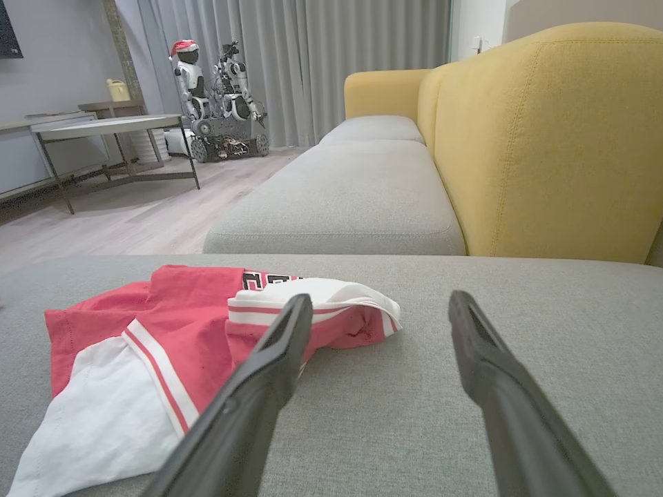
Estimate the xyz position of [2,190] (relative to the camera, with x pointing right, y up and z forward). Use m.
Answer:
(-1.849, 0.326, 2.099)

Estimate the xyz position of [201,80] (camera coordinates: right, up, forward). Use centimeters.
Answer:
(-126.0, 164.0, 361.1)

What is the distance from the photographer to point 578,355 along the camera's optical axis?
26.7cm

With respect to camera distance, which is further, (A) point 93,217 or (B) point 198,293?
(A) point 93,217

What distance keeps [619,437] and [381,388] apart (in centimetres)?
17.2

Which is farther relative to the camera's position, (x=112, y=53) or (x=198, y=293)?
(x=112, y=53)

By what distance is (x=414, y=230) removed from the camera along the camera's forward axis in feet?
2.214

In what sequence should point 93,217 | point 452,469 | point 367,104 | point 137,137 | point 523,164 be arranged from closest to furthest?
point 452,469 → point 523,164 → point 93,217 → point 367,104 → point 137,137

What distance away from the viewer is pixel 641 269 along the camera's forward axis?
419mm

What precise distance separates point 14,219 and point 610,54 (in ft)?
9.344

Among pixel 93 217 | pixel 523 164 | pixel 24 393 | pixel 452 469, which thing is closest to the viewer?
pixel 452 469

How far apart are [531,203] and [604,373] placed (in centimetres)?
36.3

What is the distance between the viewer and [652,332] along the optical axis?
0.933ft

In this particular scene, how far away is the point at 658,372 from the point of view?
240 millimetres

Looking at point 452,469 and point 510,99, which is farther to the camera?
point 510,99

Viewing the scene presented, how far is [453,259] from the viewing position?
0.473 m

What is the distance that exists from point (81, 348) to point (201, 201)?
1.967 m

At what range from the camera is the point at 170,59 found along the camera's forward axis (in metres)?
3.585

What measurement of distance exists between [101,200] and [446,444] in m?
2.699

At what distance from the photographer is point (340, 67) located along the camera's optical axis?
3.576 m

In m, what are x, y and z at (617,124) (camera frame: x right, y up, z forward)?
(0.424, 0.188, 0.463)

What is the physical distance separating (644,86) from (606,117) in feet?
0.205

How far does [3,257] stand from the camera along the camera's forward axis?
1.644m
